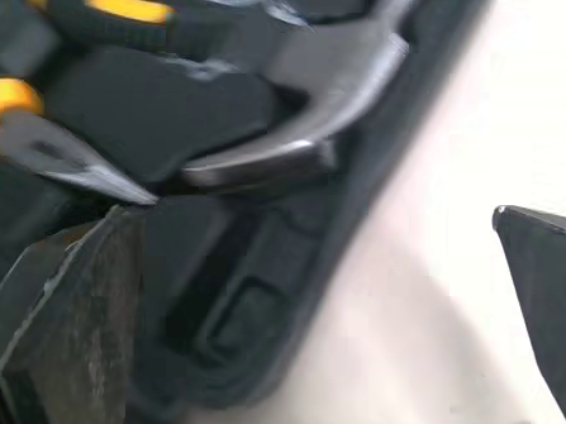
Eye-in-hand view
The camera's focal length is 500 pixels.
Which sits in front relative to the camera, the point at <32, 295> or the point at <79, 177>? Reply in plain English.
It looks like the point at <32, 295> is nearer.

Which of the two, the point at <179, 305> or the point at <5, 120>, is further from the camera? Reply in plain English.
The point at <5, 120>, I'd say.

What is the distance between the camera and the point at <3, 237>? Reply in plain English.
0.160 m, roughly.

